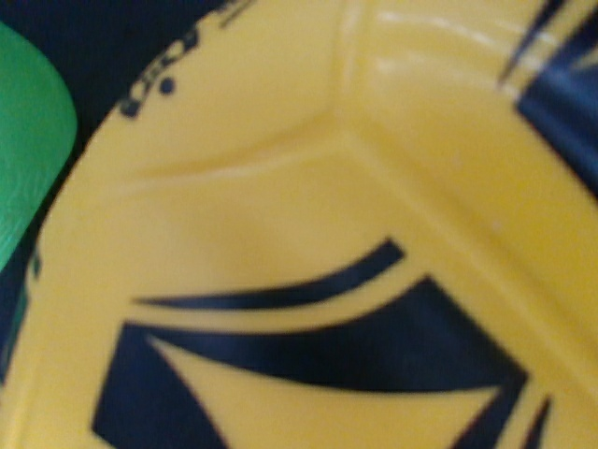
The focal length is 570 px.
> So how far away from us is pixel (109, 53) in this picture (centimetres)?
23.6 centimetres
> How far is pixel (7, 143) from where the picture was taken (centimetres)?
19.9 centimetres
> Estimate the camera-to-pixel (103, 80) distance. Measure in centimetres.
23.6 centimetres
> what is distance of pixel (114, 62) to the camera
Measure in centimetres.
23.6 centimetres
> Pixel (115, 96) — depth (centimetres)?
23.5 centimetres
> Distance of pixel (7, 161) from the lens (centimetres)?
20.1 centimetres
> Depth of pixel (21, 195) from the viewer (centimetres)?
21.1 centimetres
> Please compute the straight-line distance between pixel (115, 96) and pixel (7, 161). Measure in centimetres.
5.3 centimetres
